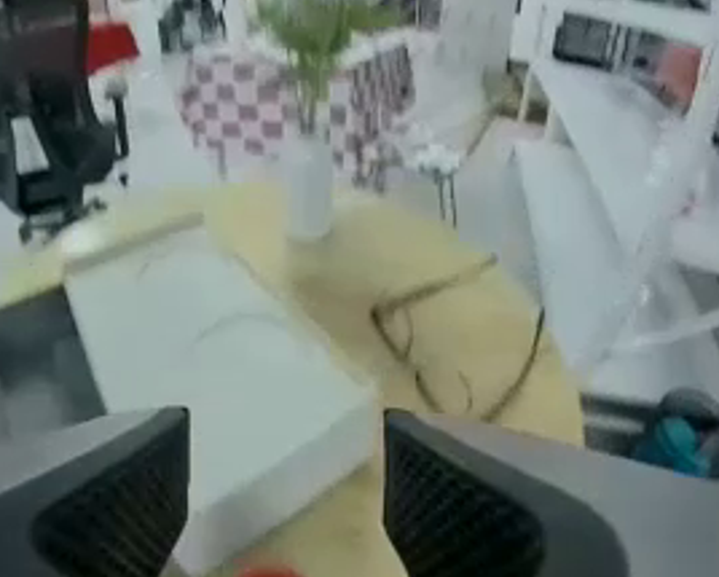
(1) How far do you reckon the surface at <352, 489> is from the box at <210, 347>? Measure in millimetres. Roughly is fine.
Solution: 132 millimetres.
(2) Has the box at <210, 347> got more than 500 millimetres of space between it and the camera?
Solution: Nope.
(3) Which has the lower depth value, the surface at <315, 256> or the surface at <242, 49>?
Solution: The surface at <315, 256>.
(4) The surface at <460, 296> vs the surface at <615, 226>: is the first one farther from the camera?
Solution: Nope.
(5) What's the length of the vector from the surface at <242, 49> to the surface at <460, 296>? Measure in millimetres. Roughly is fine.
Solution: 1235 millimetres.
